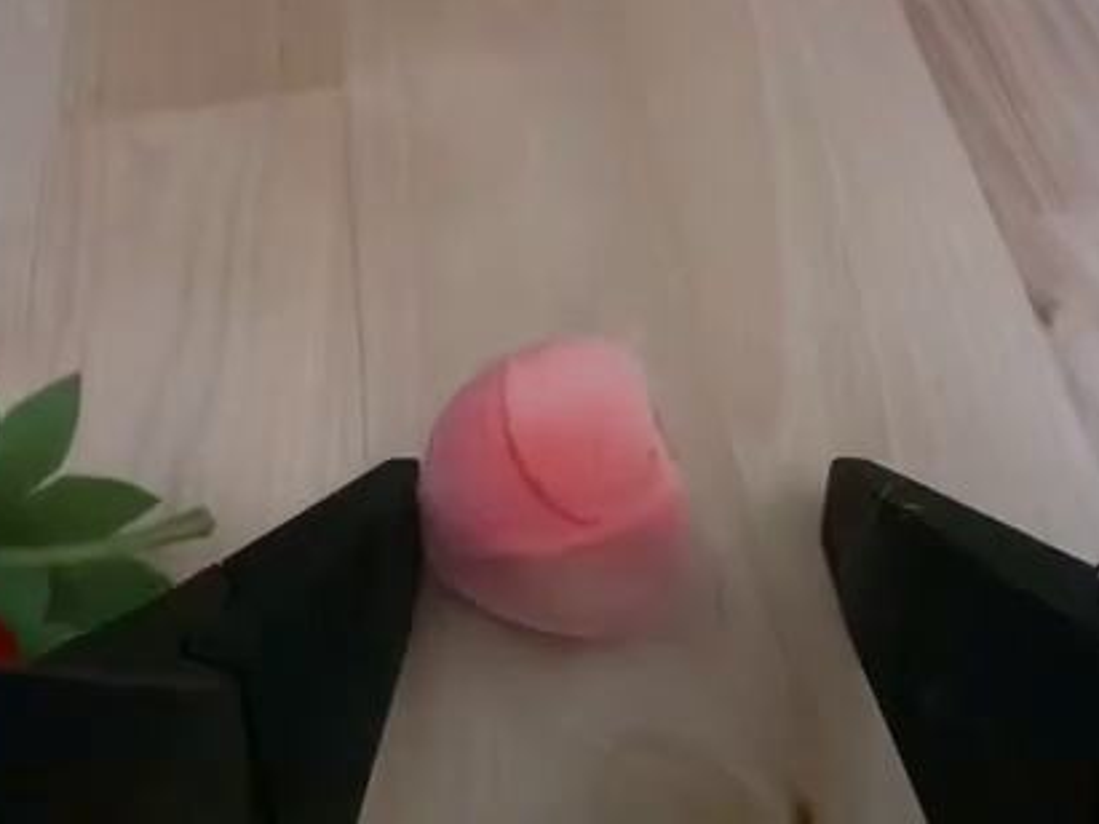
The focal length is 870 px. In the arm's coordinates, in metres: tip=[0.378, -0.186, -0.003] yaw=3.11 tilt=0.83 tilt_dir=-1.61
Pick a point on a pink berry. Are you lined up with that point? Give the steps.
Pink berry: pixel (554, 482)
Where the gripper would land if lowered straight down: (606, 503)
Offset right in the image ≈ -0.008 m
Offset up in the image ≈ -0.007 m, ignoring height (the point only appears above the landing spot because of the viewpoint)
Image right, in the arm's axes = (cos(yaw), sin(yaw)) = (cos(3.11), sin(3.11)) = (-1.000, 0.032)
Image up, in the arm's axes = (-sin(yaw), cos(yaw)) = (-0.032, -1.000)
Move = offset right * image right + offset up * image up = -0.008 * (-1.000, 0.032) + (-0.007) * (-0.032, -1.000) = (0.008, 0.007) m
New position = tip + move = (0.378, -0.186) + (0.008, 0.007) = (0.386, -0.179) m
Distance to move = sqrt(0.008^2 + 0.007^2) = 0.011 m
Lined up (within 0.02 m)? 0.011 < 0.02, so yes
